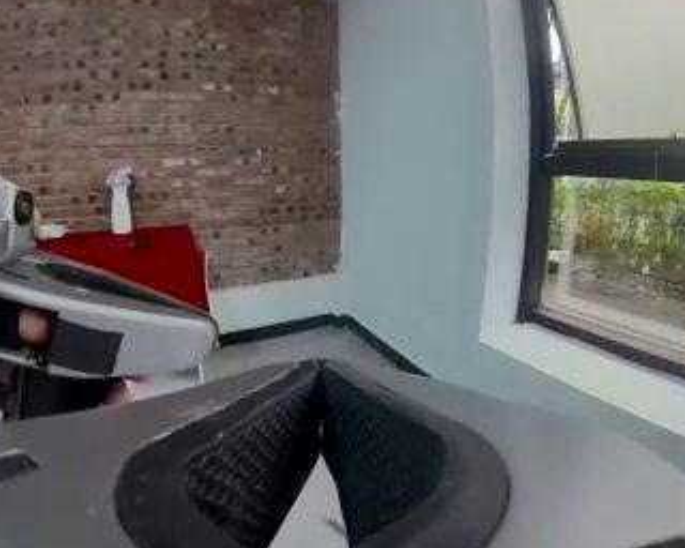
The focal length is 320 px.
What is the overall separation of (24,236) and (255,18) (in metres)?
2.002

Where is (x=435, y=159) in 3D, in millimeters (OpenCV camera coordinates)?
(385, -455, 1248)

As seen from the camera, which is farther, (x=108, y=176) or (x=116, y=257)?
(x=108, y=176)

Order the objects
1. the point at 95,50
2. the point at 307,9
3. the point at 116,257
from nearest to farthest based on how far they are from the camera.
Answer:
1. the point at 116,257
2. the point at 95,50
3. the point at 307,9

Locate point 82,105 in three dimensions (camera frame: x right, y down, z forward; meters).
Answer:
(-1.334, -0.804, 1.227)

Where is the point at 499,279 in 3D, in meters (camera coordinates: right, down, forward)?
(0.590, 0.034, 1.186)

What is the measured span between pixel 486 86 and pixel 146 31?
1.696 meters

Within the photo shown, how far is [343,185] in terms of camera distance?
6.511 feet

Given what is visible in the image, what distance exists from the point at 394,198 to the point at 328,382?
4.945 feet

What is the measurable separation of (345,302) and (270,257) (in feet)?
1.892

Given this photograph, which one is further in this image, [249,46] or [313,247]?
[313,247]

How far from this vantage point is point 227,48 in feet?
4.807

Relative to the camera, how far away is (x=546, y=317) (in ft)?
4.040

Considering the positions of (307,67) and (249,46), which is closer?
(249,46)

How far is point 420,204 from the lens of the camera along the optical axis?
138.0cm

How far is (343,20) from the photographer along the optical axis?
164.4cm

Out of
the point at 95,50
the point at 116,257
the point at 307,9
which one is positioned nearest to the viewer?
the point at 116,257

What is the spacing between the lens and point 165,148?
4.896 ft

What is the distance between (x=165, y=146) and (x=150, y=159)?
10.6 cm

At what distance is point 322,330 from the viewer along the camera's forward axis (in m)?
2.126

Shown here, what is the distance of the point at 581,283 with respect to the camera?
3.784ft

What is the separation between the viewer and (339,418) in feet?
0.356

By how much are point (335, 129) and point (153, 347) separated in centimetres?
199.8
